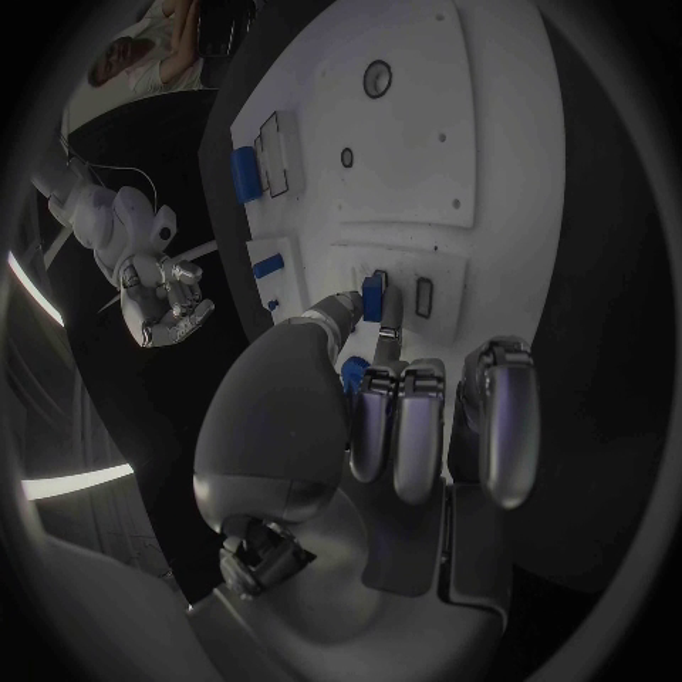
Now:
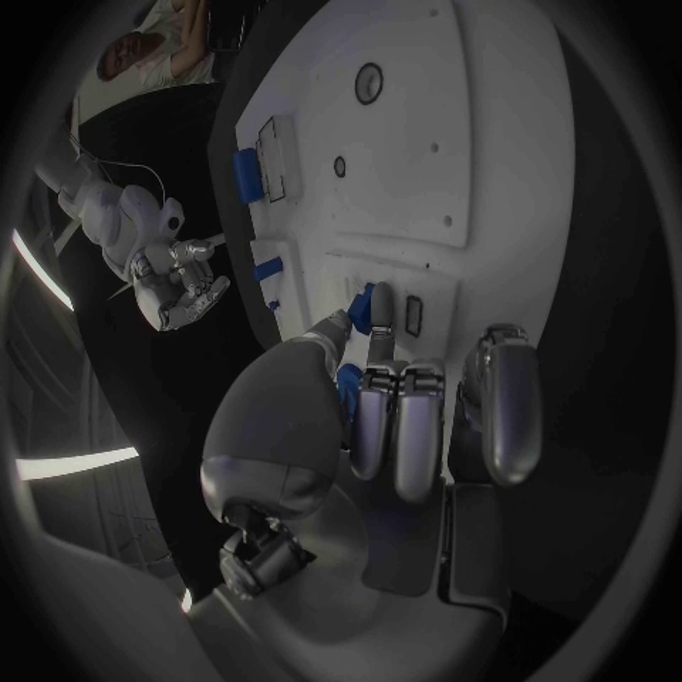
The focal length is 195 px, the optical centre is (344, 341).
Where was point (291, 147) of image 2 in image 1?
[294, 142]
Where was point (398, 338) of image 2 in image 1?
[408, 323]
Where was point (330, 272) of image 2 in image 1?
[335, 263]
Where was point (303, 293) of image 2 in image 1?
[305, 289]
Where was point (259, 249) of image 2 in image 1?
[256, 248]
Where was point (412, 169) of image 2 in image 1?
[421, 158]
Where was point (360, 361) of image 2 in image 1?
[366, 352]
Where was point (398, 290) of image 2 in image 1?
[408, 274]
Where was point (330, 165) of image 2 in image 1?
[336, 157]
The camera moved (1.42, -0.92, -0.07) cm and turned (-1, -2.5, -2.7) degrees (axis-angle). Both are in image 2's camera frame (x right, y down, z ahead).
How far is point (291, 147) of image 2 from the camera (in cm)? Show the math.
Match in image 1: (294, 142)
Lens distortion: too large to triangulate
Depth ≈ 13.6 cm
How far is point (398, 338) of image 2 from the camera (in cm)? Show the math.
Match in image 1: (408, 323)
Lens distortion: small
With the camera's turn undone = (408, 323) rotated by (1, 2.5, 2.7) degrees = (419, 323)
Shift in x = 419 - 398 = 21 px
Pixels from centre = 419 - 344 = 75 px
Depth = (focal length × move right - pixels from centre × move ahead) / shift = (195 × 1.42 - 75 × (-0.07)) / 21 = (276.9 - (-5.25)) / 21 = 282.15 / 21 = 13.4 cm
